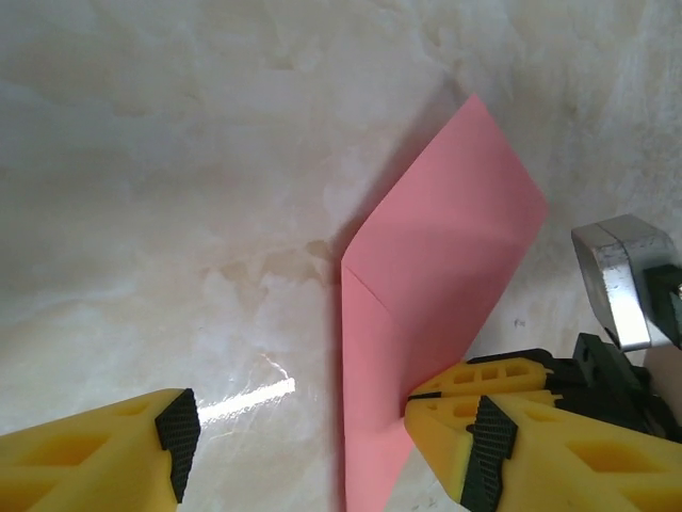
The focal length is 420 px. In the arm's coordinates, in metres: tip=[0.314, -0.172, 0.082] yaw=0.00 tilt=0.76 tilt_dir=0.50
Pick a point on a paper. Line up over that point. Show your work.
Paper: pixel (432, 260)
Where the gripper would land: (209, 338)
Offset right in the picture ≈ 0.115 m
Offset up in the picture ≈ 0.019 m
Picture right, in the arm's axes = (cos(yaw), sin(yaw)) = (cos(0.00), sin(0.00)) = (1.000, 0.000)
Picture up, in the arm's axes = (-sin(yaw), cos(yaw)) = (0.000, 1.000)
Move = offset right × picture right + offset up × picture up = 0.115 × (1.000, 0.000) + 0.019 × (0.000, 1.000) = (0.115, 0.019) m
Goal = tip + move = (0.314, -0.172) + (0.115, 0.019) = (0.429, -0.153) m
Length of the move = √(0.115² + 0.019²) = 0.117 m
Lined up before moving (within 0.02 m)? 0.117 ≥ 0.02, so no
